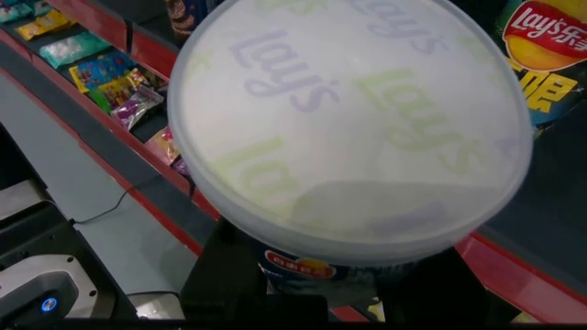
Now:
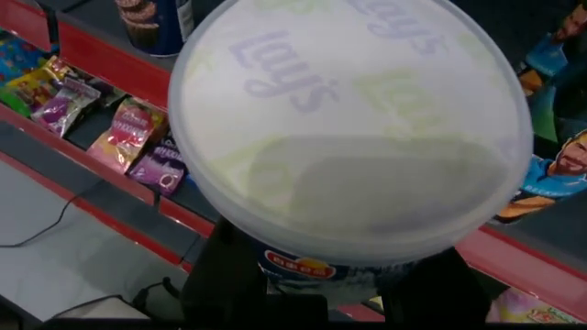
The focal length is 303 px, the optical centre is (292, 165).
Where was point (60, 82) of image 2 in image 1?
[136, 88]
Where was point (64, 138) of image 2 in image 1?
[130, 132]
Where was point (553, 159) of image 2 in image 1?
hidden
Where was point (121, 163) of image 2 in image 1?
[169, 156]
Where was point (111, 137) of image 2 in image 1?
[164, 134]
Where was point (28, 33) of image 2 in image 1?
[114, 40]
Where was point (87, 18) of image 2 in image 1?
[152, 30]
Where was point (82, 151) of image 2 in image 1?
[141, 144]
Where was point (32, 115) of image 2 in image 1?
[111, 112]
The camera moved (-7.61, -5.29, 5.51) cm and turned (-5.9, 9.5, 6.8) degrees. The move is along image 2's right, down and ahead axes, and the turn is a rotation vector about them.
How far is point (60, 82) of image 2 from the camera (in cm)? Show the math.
Match in image 1: (136, 88)
Lens distortion: small
Corrected for the turn = (136, 88) rotated by (5.9, -9.5, -6.8) degrees = (48, 68)
Parallax in y = 68 − 82 = -14 px
Pixels from centre = 68 − 165 = -97 px
Depth = (focal length × move down − pixels from centre × move ahead) / parallax = (303 × (-5.29) − (-97) × 5.51) / (-14) = (-1602.87 − (-534.47)) / (-14) = -1068.4 / (-14) = 76.3 cm
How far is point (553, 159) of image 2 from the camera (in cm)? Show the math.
Match in image 1: hidden, so can't triangulate
Estimated depth ≈ 18.7 cm
